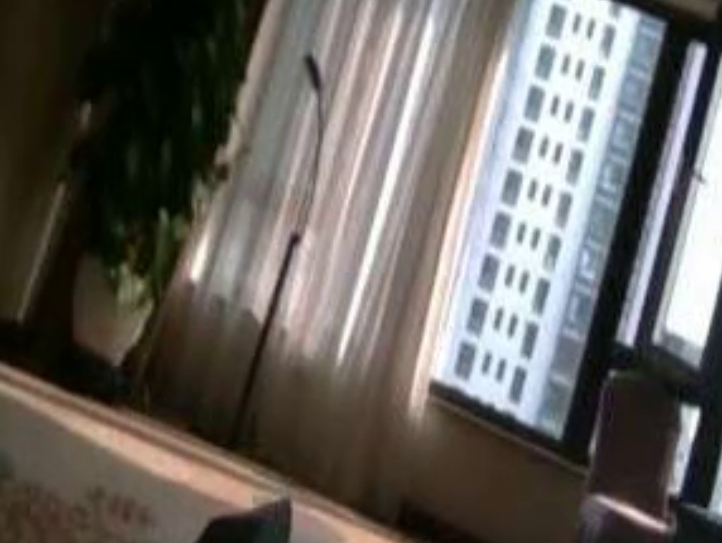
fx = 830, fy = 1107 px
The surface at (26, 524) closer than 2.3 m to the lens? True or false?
true
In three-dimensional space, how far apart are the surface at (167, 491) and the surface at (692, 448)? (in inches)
93.6 in or so.
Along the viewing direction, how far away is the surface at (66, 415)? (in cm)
Depth: 285.9 cm.
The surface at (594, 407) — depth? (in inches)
That's 149.3 in.
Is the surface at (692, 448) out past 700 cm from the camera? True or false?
false
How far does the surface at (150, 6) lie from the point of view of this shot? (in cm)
The camera is 335.3 cm from the surface at (150, 6).
